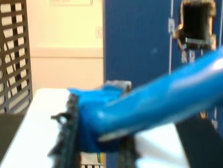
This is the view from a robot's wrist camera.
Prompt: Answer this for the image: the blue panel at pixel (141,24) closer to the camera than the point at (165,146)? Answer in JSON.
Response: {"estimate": false}

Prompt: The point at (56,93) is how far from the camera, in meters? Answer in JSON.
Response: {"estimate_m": 0.108}

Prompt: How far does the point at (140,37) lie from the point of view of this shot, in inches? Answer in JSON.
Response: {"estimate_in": 5.3}

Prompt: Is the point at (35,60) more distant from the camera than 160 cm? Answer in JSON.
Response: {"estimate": true}

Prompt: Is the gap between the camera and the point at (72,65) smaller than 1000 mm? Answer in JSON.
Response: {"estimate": false}

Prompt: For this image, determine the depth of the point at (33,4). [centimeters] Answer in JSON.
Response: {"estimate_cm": 253.4}

